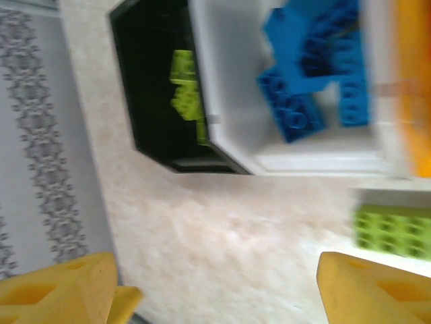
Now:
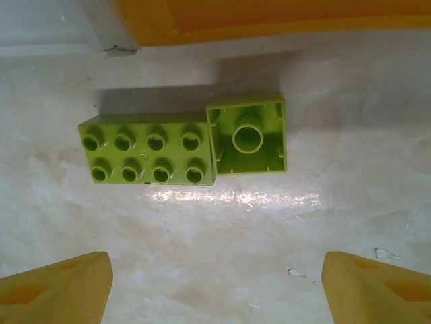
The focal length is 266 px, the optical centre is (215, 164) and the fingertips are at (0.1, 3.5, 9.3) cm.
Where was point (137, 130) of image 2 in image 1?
[398, 220]
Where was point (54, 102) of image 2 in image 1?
[329, 193]
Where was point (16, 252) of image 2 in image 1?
[273, 283]
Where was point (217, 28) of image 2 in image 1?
out of view
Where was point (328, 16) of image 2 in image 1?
out of view
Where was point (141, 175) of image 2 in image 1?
[398, 250]
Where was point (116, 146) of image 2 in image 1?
[379, 228]
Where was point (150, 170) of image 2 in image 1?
[406, 247]
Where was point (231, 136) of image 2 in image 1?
out of view
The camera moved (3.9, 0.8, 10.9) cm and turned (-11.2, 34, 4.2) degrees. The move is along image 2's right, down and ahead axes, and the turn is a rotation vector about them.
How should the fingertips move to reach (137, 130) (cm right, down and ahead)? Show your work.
Match in image 1: (398, 220)
Lens distortion: small
With the camera's turn undone = (398, 220) rotated by (11.2, -34, -4.2) degrees = (217, 155)
Shift in x = 217 - 137 = 80 px
Pixels from centre = 217 - 215 = 2 px
Depth = (focal length * move right - pixels from centre * move ahead) / shift = (266 * 3.9 - 2 * 10.9) / 80 = (1037.4 - 21.8) / 80 = 1015.6 / 80 = 12.7 cm
Right of the camera = (x - centre x) * depth / focal length = (137 - 215) * 12.7 / 266 = -3.7 cm
Down from the camera = (y - centre y) * depth / focal length = (130 - 164) * 12.7 / 266 = -1.6 cm
Offset = (right, down, depth) - fingertips = (-3.7, -1.6, 12.7) - (0.1, 3.5, 9.3) = (-3.8, -5.1, 3.4) cm
Between the fingers? no
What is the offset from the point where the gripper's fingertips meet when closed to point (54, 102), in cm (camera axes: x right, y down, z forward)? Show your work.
Match in image 1: (329, 193)
Lens distortion: small
With the camera's turn undone = (329, 193) rotated by (11.2, -34, -4.2) degrees = (164, 137)
Shift in x = 164 - 54 = 110 px
Pixels from centre = 164 - 215 = -51 px
Depth = (focal length * move right - pixels from centre * move ahead) / shift = (266 * 3.9 - (-51) * 10.9) / 110 = (1037.4 - (-555.9)) / 110 = 1593.3 / 110 = 14.5 cm
Right of the camera = (x - centre x) * depth / focal length = (54 - 215) * 14.5 / 266 = -8.8 cm
Down from the camera = (y - centre y) * depth / focal length = (102 - 164) * 14.5 / 266 = -3.4 cm
Offset = (right, down, depth) - fingertips = (-8.8, -3.4, 14.5) - (0.1, 3.5, 9.3) = (-8.9, -6.9, 5.2) cm
Between the fingers? no
